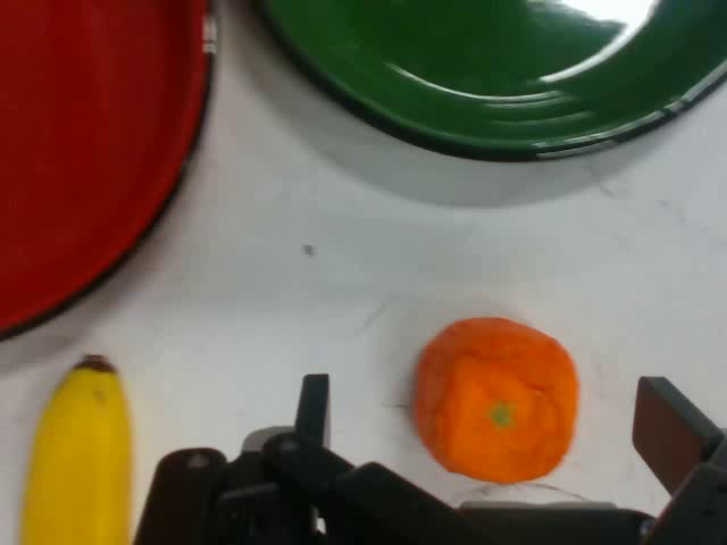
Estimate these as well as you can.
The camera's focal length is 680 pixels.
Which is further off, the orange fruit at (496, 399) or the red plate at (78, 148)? The red plate
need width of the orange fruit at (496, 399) About 0.063 meters
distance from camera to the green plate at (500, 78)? About 0.284 meters
